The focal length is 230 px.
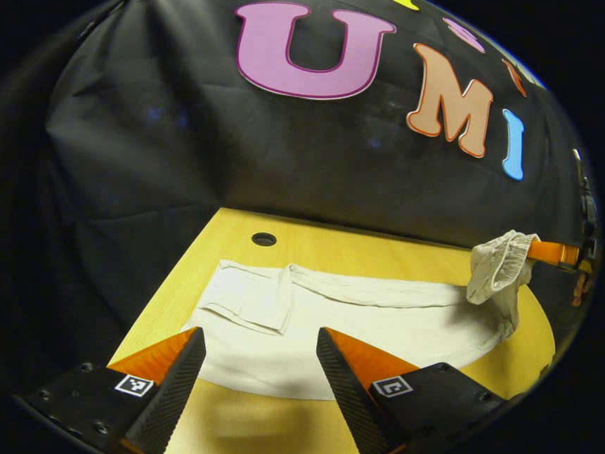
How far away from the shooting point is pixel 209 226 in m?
0.49

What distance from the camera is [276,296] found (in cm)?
32.1

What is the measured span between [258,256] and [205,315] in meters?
0.18

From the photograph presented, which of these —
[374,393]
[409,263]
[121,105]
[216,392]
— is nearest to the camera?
[374,393]

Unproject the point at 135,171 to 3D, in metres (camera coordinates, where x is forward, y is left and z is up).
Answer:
(0.390, 0.369, 0.152)

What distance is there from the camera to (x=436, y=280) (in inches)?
18.39

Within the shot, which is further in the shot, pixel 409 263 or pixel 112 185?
pixel 409 263

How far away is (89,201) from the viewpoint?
1.131ft

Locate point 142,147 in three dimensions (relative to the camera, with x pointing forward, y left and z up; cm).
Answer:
(37.6, 34.3, 20.9)

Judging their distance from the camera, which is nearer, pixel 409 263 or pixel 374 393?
pixel 374 393

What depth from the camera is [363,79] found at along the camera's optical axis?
0.35 m

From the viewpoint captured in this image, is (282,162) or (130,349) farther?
(282,162)

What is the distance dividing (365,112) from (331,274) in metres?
0.37

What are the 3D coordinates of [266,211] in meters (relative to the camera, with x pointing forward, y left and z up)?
(0.566, 0.091, 0.046)

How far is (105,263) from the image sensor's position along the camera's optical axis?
0.39 m

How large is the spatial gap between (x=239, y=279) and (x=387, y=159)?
1.391ft

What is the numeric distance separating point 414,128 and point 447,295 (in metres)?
0.42

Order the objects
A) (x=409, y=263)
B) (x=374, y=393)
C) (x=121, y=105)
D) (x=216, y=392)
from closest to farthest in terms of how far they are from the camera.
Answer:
(x=374, y=393)
(x=216, y=392)
(x=121, y=105)
(x=409, y=263)

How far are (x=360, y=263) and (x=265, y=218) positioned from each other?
0.27 metres

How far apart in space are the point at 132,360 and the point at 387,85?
574 millimetres

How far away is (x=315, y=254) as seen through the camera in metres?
0.47

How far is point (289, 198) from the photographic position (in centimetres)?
53.9

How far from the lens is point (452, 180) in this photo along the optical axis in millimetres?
508
